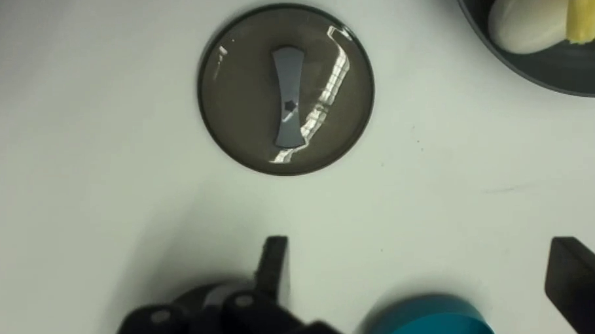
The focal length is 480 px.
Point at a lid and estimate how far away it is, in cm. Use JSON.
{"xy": [249, 102], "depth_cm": 30.7}
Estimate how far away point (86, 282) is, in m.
0.364
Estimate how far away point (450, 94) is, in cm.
32.8
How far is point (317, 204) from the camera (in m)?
0.356
